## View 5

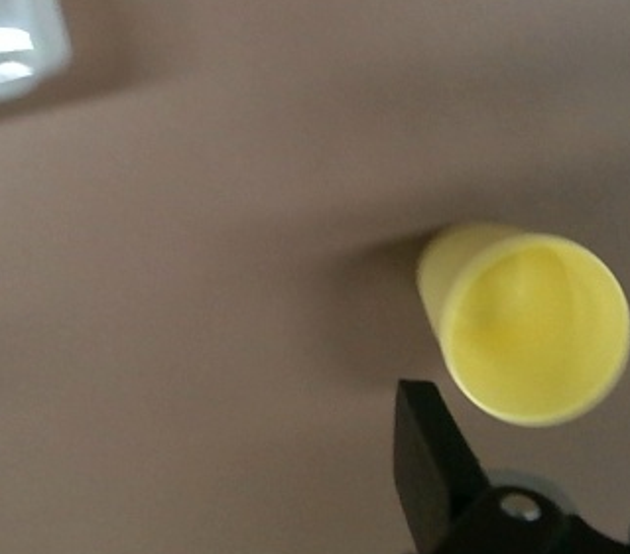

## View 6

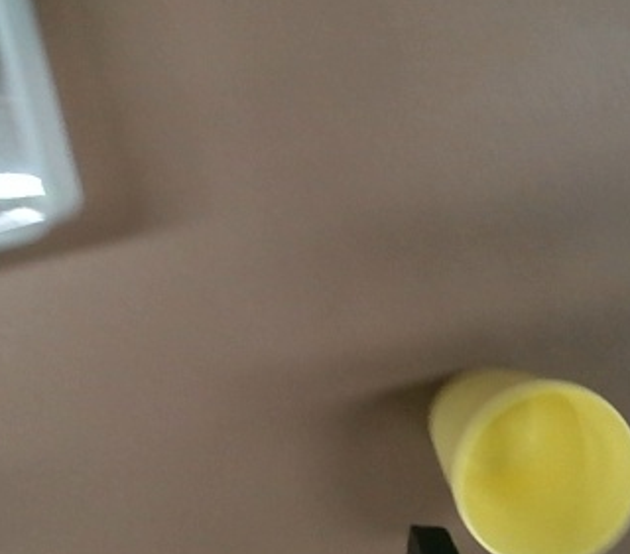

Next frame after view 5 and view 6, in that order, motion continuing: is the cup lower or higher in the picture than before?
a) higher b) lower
b
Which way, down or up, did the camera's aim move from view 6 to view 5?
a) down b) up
a
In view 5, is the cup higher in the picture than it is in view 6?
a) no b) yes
b
